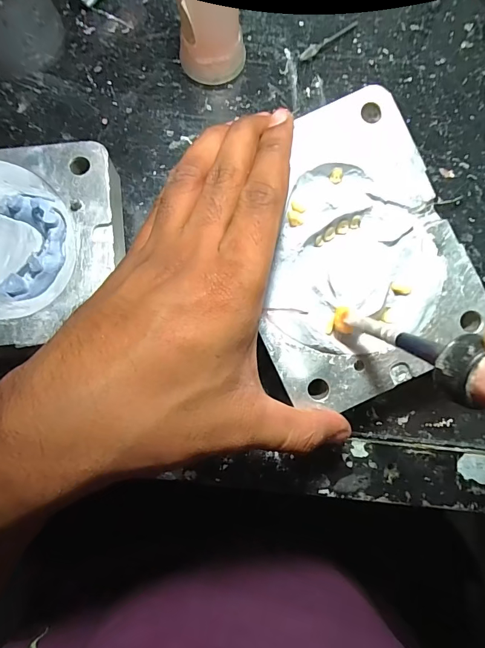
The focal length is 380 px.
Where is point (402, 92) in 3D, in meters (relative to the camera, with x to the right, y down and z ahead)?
(0.108, -0.156, 0.254)

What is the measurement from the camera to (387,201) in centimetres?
18.5

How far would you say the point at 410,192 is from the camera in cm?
18.5

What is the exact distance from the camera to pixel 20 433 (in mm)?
124

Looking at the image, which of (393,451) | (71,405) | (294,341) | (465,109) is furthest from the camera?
(465,109)

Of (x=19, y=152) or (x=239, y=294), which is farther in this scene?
(x=19, y=152)

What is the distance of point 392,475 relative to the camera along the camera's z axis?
0.21 metres

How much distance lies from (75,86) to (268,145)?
16.9cm

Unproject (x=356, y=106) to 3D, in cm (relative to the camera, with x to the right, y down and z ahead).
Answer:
(5.6, -10.6, 18.5)

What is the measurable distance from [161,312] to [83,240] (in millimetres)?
88

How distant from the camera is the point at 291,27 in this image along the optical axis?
0.26 metres

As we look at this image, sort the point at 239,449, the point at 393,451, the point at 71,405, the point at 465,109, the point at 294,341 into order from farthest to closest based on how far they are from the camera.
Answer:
the point at 465,109, the point at 393,451, the point at 294,341, the point at 239,449, the point at 71,405

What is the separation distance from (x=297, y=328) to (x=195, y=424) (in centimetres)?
7.1

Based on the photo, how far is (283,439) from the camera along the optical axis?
0.16 meters

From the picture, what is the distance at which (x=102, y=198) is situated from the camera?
0.20 metres

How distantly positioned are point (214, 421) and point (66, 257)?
11.8 cm

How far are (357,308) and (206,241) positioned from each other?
3.12 inches

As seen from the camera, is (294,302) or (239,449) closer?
(239,449)

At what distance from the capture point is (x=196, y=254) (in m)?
0.15

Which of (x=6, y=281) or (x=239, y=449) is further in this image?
(x=6, y=281)

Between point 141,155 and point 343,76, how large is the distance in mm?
147

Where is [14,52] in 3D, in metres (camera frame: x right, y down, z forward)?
(-0.154, -0.183, 0.255)

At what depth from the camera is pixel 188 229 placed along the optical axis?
0.16 metres
